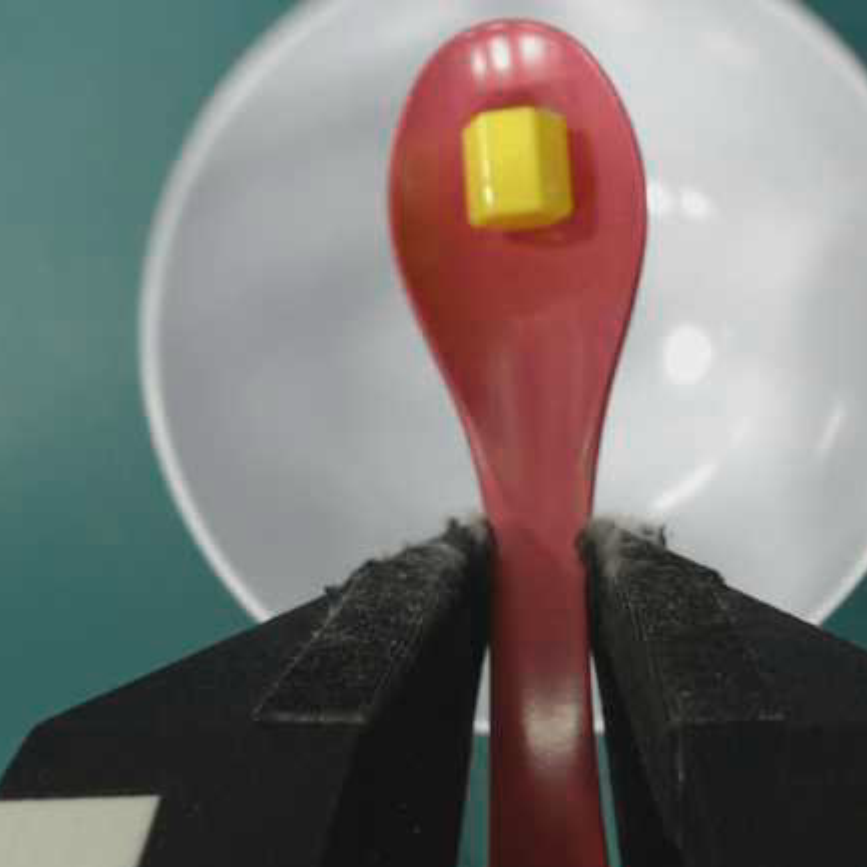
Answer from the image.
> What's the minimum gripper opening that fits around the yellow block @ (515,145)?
roughly 1.2 centimetres
